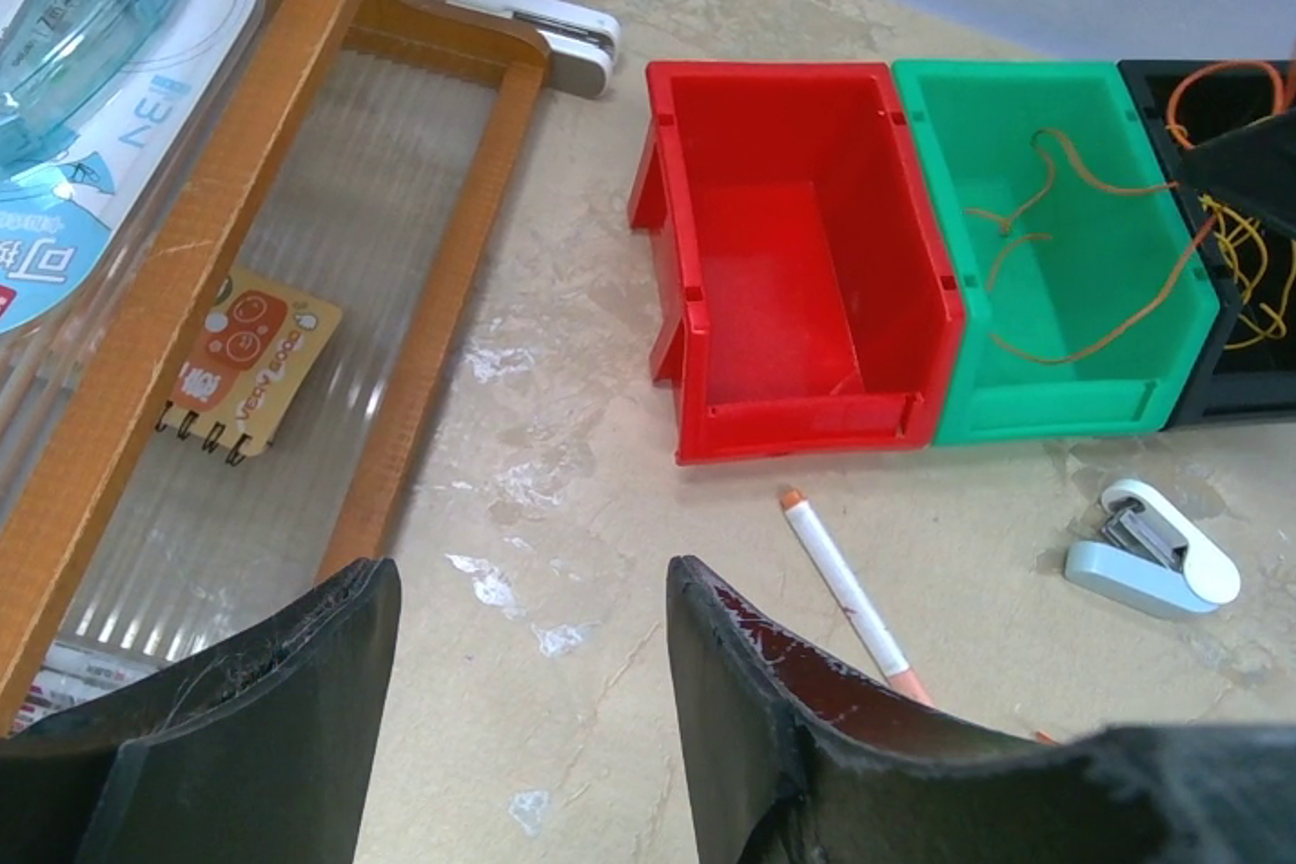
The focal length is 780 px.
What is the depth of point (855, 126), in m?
0.388
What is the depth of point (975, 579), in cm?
37.1
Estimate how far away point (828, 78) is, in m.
0.366
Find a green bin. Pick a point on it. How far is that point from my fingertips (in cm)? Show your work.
Where the fingertips would meet: pixel (529, 575), depth ≈ 14.8 cm
Green bin: pixel (1086, 276), depth ≈ 40.0 cm
Forward = object depth - fingertip depth = 40.0 - 14.8 = 25.2 cm
Right of the fingertips ≈ 27.5 cm
Down from the fingertips ≈ -11.1 cm
Distance = √(forward² + right² + down²) = √(25.2² + 27.5² + (-11.1)²) = 38.9 cm
